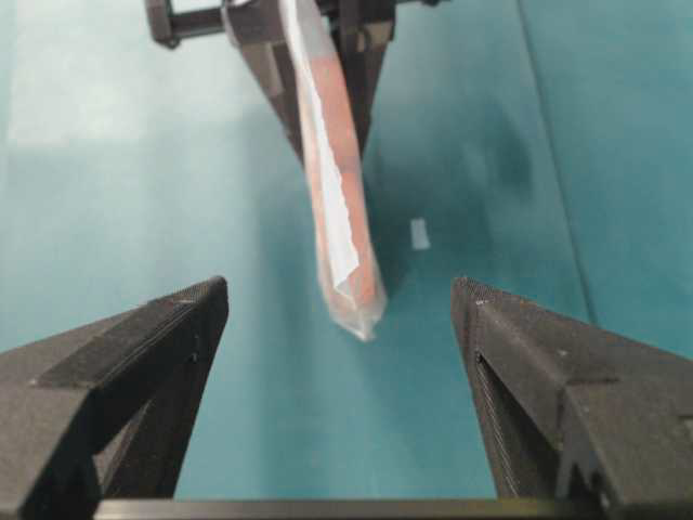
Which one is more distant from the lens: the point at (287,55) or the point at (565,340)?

the point at (287,55)

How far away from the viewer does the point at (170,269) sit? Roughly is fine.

16 inches

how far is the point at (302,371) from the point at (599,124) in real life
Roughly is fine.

9 inches

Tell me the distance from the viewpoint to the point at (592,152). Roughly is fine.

17 inches

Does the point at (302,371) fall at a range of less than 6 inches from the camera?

no

